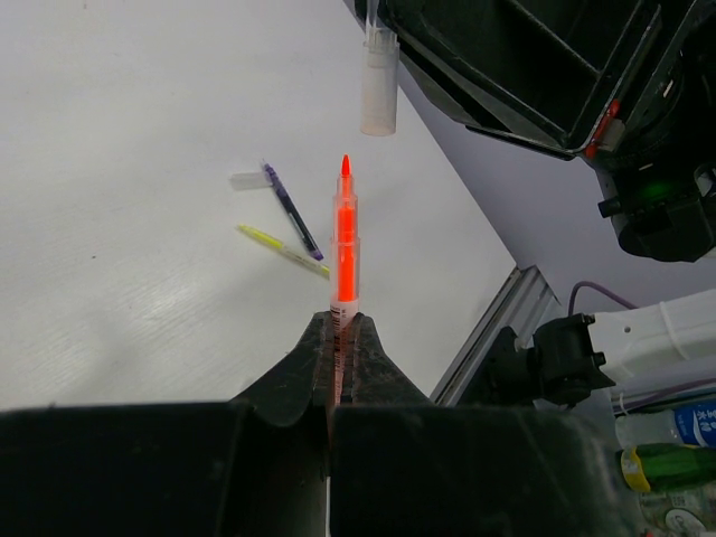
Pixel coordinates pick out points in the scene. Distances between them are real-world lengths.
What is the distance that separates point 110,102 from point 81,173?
81mm

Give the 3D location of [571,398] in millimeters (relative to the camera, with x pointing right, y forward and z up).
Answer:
(235, 486, -139)

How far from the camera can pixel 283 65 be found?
1.798 feet

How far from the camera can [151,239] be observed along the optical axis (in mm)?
349

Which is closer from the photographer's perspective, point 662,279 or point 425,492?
point 425,492

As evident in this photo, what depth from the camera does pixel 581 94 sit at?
14.5 cm

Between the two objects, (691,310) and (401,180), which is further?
(401,180)

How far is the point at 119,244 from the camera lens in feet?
1.084

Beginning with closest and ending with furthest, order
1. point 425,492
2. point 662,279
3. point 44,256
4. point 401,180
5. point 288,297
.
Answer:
point 425,492 → point 44,256 → point 288,297 → point 401,180 → point 662,279

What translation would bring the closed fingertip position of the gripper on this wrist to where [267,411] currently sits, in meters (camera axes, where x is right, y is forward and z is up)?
(-0.009, -0.079, -0.006)

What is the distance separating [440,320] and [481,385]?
95mm

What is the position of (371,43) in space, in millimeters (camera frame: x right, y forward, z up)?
(3, 111, 59)

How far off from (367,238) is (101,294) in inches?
11.58

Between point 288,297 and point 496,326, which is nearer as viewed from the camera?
point 288,297

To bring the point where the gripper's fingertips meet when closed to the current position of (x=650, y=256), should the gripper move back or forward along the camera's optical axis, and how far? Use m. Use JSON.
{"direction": "forward", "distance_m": 0.108}

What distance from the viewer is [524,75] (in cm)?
13.7

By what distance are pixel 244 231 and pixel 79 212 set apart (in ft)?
0.439

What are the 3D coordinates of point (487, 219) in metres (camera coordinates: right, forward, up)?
(0.218, 0.757, 0.095)

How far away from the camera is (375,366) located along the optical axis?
0.096 metres

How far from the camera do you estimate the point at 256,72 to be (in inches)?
20.05

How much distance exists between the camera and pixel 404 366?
18.97 inches

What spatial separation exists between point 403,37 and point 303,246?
348 mm

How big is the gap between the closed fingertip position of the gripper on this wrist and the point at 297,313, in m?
0.271

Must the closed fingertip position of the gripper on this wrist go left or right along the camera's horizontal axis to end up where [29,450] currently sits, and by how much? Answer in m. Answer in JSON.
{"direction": "left", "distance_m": 0.019}

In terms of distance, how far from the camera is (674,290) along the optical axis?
2.283 ft

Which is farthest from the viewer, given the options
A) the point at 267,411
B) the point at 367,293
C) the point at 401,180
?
the point at 401,180

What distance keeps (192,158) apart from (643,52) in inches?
14.26
